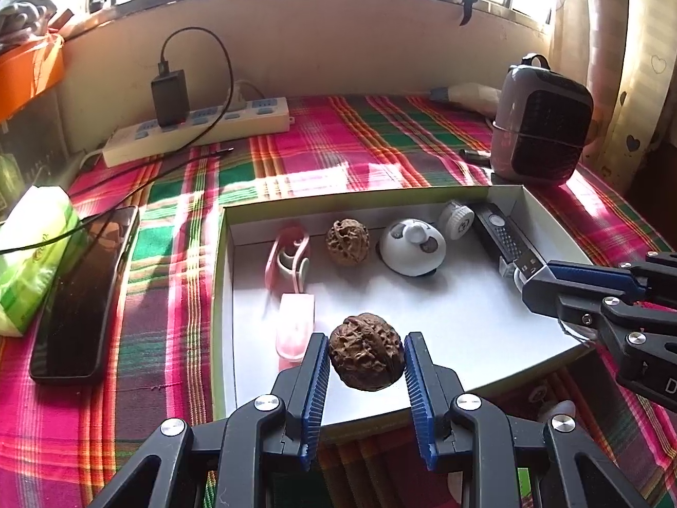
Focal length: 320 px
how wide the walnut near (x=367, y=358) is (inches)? That'd be about 1.0 in.
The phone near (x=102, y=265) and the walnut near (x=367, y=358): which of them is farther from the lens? The phone is more distant.
